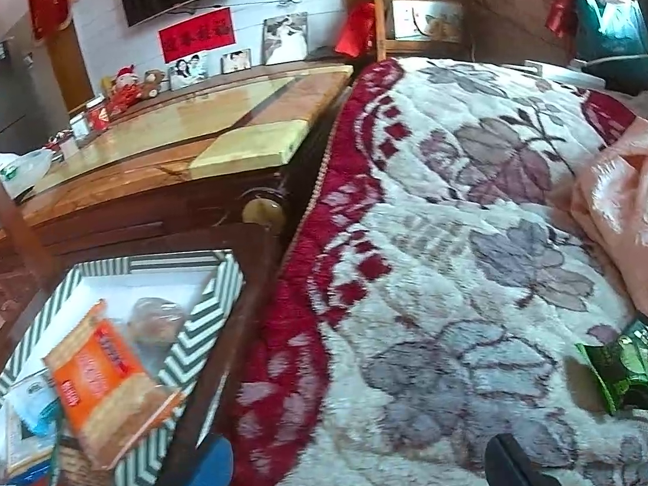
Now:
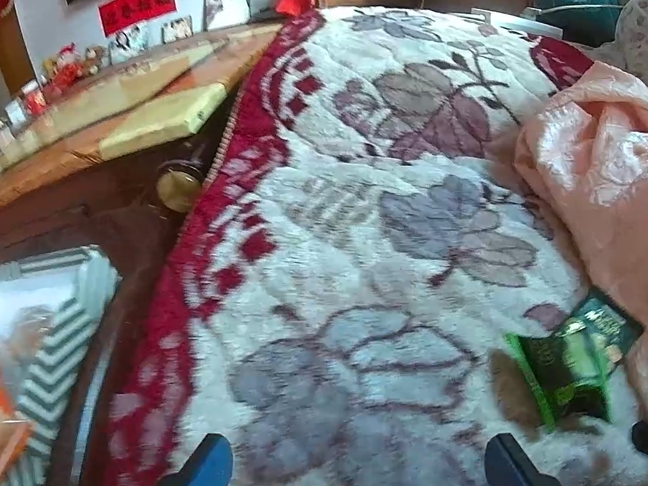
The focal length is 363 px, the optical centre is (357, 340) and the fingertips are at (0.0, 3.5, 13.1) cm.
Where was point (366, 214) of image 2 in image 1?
[461, 248]
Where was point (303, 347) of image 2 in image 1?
[425, 348]
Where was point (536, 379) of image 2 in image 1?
[600, 376]
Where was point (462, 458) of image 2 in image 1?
[552, 430]
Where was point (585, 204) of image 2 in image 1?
[631, 244]
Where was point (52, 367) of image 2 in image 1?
[189, 350]
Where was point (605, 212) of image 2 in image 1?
[646, 252]
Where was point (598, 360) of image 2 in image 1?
[644, 365]
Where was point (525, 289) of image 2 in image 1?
[586, 313]
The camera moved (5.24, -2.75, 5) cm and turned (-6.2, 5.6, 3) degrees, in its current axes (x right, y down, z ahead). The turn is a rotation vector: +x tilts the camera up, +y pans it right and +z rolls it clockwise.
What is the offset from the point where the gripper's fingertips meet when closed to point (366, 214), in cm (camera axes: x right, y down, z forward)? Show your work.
In image 1: (461, 248)
Lens distortion: too large to triangulate
Estimated depth ≈ 26.5 cm
Right of the camera ≈ 0.7 cm
Down from the camera ≈ -9.6 cm
Offset = (right, down, depth) − fingertips = (0.7, -9.6, 26.5) − (0.0, 3.5, 13.1) = (0.7, -13.1, 13.4) cm
Would the fingertips close on that exact spot? no
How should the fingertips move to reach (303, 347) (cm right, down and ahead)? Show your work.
In image 1: (425, 348)
Lens distortion: small
Without the rotation = (425, 348) rotated by (6.2, -5.6, -3) degrees = (388, 306)
Parallax in x = 388 − 303 = 85 px
Pixels from centre = 388 − 357 = 31 px
Depth = (focal length × move right − pixels from centre × move ahead) / parallax = (363 × 5.24 − 31 × 5) / 85 = (1902.12 − 155) / 85 = 1747.12 / 85 = 20.6 cm
Right of the camera = (x − centre x) × depth / focal length = (303 − 357) × 20.6 / 363 = -3.1 cm
Down from the camera = (y − centre y) × depth / focal length = (347 − 340) × 20.6 / 363 = 0.4 cm
Offset = (right, down, depth) − fingertips = (-3.1, 0.4, 20.6) − (0.0, 3.5, 13.1) = (-3.1, -3.1, 7.5) cm
Would the fingertips close on that exact spot? no
